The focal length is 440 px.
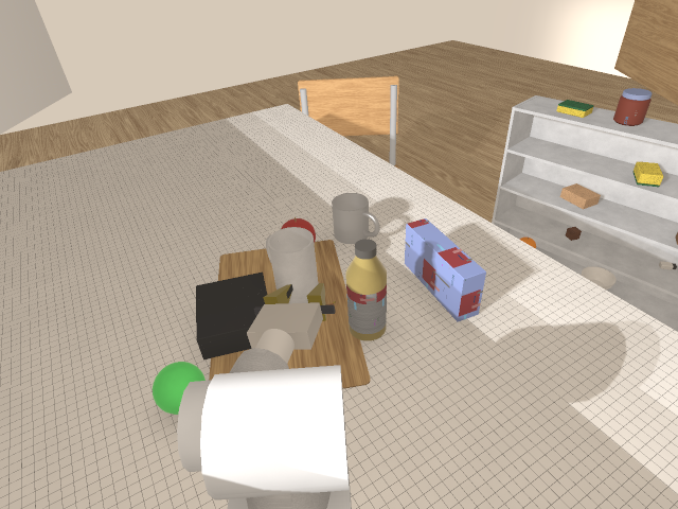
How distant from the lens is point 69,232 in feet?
3.212

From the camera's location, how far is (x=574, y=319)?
27.17 inches

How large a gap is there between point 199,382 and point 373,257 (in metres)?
0.281

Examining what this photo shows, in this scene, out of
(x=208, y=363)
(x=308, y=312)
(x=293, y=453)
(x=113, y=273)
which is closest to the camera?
(x=293, y=453)

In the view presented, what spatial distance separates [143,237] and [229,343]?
424 mm

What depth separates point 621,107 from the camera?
4.557 ft

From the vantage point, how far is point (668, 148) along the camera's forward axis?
1.434 m

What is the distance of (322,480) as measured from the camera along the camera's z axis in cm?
27.3

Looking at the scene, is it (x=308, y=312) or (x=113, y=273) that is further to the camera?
(x=113, y=273)

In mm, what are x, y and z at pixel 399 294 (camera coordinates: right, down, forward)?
(105, 68, 759)

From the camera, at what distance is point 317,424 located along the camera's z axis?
0.270m

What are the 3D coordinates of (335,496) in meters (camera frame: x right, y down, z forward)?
(-0.003, 0.174, 0.317)

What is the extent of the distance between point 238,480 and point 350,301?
389 mm

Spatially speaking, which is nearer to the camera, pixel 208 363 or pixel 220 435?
pixel 220 435

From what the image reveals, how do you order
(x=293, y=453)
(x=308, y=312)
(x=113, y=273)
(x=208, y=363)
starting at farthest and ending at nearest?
(x=113, y=273)
(x=208, y=363)
(x=308, y=312)
(x=293, y=453)

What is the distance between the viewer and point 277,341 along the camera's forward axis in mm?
496

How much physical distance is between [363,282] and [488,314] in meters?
0.237

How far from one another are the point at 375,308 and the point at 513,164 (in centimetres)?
137.7

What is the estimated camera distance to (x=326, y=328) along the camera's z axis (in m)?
0.701

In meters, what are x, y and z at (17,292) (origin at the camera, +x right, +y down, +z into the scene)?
(-0.598, 0.070, 0.821)

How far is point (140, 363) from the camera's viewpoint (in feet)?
2.190

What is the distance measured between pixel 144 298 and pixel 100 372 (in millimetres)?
162

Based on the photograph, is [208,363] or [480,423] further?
[208,363]
